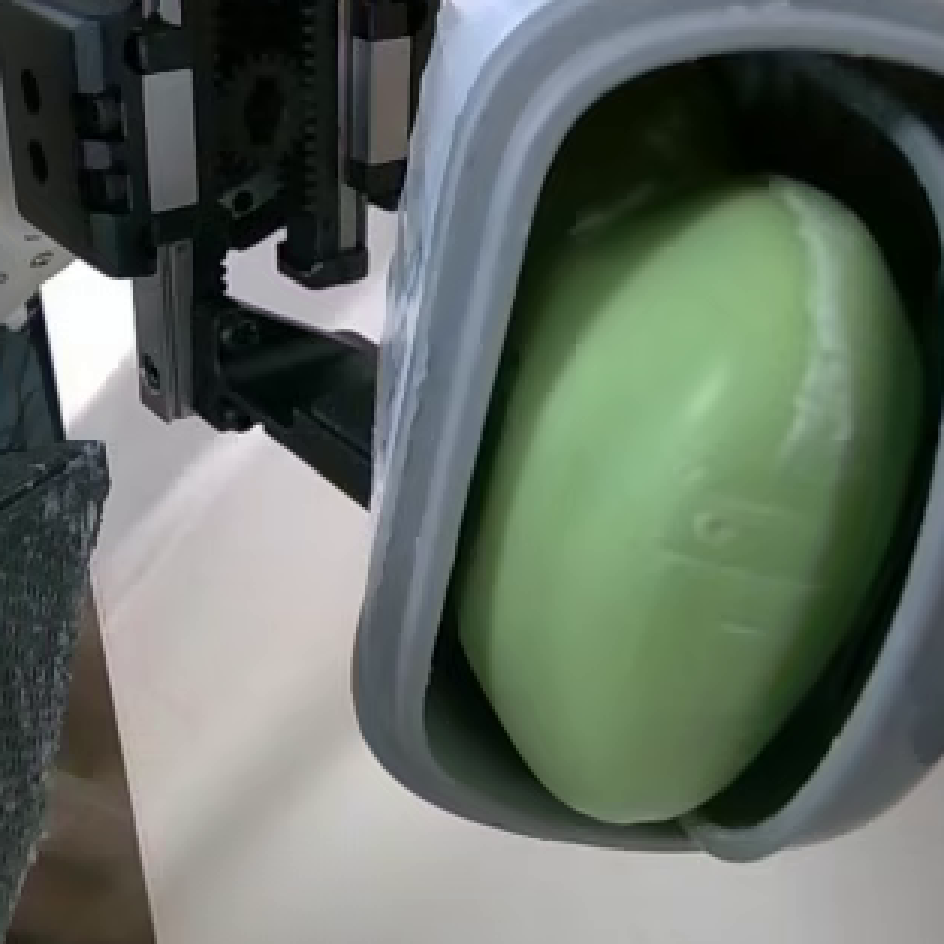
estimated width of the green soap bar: 2.4 cm
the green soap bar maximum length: 4.1 cm
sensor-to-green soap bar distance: 6.5 cm
